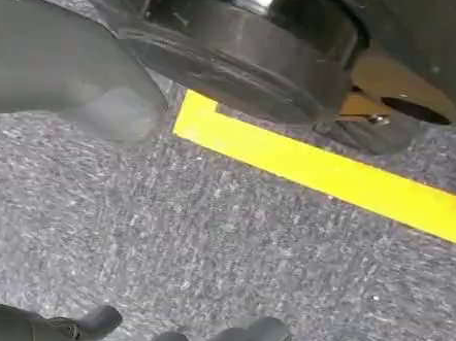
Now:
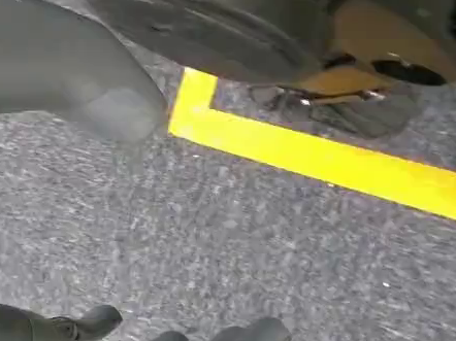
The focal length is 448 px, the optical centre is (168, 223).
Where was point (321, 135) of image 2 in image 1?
[323, 147]
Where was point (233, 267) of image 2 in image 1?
[229, 270]
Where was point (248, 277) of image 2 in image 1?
[242, 281]
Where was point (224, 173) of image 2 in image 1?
[225, 177]
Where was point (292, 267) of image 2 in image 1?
[286, 274]
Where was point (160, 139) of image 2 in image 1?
[165, 139]
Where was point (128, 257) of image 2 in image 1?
[125, 252]
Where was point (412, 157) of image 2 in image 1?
[410, 175]
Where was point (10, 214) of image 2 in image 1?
[10, 202]
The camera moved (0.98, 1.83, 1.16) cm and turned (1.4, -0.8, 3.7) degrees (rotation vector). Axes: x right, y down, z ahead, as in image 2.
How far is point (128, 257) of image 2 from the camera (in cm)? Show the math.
Match in image 1: (125, 252)
Lens distortion: small
Without the rotation = (125, 252) rotated by (-1.4, 0.8, -3.7) degrees = (134, 265)
Parallax in y = 265 − 257 = 8 px, too small to triangulate
Depth by eye ≈ 82.6 cm
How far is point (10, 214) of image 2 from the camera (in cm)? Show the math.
Match in image 1: (10, 202)
Lens distortion: small
Without the rotation = (10, 202) rotated by (-1.4, 0.8, -3.7) degrees = (16, 223)
Parallax in y = 223 − 214 = 9 px, too small to triangulate
Depth by eye ≈ 94.9 cm
